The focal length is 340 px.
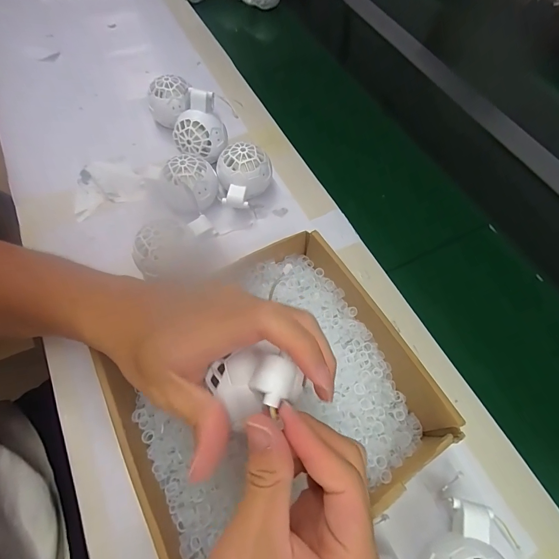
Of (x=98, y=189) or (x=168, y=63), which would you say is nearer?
(x=98, y=189)

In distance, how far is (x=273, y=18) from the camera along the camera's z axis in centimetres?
72.3

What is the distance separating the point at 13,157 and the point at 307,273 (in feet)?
2.176

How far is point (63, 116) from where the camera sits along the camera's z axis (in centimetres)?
59.4

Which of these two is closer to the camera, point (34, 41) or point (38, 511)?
point (38, 511)

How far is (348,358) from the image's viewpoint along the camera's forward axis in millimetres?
286

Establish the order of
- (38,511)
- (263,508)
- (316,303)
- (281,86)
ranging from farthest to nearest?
(281,86)
(38,511)
(316,303)
(263,508)

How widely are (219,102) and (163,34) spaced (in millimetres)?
227

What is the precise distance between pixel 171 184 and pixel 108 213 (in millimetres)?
90

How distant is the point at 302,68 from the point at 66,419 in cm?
95.7

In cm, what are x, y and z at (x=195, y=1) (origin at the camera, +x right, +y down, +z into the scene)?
(-15.5, -51.9, 61.8)

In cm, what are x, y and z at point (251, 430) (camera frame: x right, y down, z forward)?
(-1.2, 6.8, 15.4)

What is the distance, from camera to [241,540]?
0.492ft

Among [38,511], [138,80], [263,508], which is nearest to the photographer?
[263,508]

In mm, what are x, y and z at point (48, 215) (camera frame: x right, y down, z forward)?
(-259, -73, 389)

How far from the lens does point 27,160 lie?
65.7cm

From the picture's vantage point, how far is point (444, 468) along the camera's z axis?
0.285 m

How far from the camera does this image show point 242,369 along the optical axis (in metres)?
0.189

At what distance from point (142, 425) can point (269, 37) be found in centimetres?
83.6

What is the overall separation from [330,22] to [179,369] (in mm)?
923

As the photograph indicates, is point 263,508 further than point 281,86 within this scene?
No

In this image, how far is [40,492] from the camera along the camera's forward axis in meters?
0.364

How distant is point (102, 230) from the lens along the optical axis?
38.9cm
